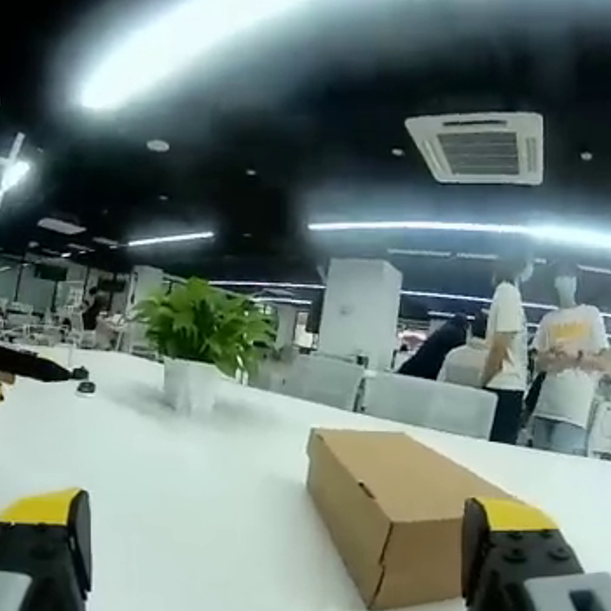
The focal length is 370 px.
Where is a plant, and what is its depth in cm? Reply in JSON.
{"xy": [201, 339], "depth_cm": 82.9}
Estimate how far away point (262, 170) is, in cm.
319.2
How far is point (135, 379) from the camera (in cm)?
115.7
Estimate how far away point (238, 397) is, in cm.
116.2
